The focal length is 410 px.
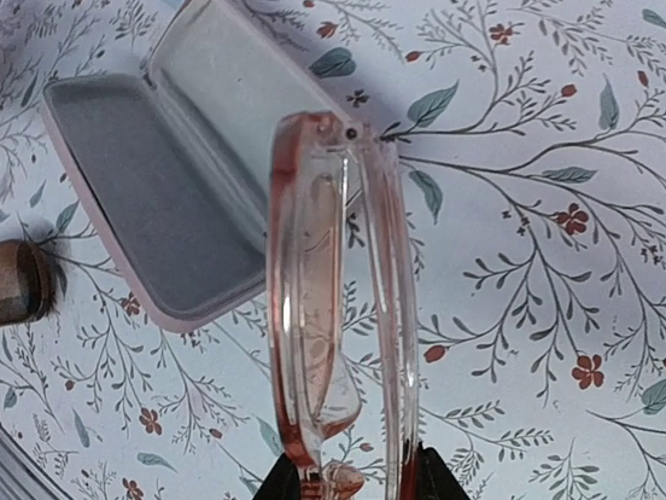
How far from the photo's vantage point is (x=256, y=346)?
0.688 ft

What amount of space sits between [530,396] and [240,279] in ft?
0.495

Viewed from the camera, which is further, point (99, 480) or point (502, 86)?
point (99, 480)

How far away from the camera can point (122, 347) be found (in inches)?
9.11

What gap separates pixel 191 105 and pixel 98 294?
133 mm

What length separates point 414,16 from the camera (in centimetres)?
20.0

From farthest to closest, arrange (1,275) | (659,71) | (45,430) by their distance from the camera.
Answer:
(45,430), (1,275), (659,71)

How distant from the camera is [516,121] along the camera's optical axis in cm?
18.4

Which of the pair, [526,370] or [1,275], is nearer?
[526,370]

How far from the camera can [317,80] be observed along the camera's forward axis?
21.0cm

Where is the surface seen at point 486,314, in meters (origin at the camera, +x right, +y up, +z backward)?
(0.072, -0.030, -0.183)

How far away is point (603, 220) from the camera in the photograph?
6.75 inches

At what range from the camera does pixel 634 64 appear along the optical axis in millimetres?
169

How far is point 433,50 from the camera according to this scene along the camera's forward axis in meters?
0.196

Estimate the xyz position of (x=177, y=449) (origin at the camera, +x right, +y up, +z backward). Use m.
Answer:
(-0.096, -0.121, -0.219)

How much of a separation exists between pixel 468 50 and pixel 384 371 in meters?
0.171

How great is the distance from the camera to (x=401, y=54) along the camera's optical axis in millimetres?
200

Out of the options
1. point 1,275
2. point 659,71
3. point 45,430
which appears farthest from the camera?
point 45,430

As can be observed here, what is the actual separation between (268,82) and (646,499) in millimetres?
320

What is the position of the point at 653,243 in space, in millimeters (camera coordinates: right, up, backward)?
(161, 4, -164)

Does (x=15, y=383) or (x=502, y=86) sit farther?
(x=15, y=383)

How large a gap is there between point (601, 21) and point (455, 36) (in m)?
0.090

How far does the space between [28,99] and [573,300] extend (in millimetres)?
424
